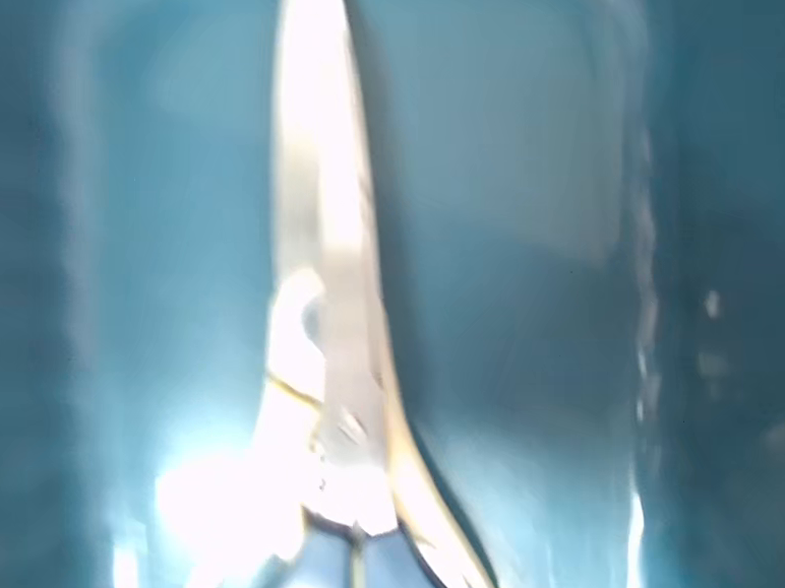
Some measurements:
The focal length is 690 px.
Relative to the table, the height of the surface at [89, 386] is 0 millimeters.
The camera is 167 millimeters above the table.
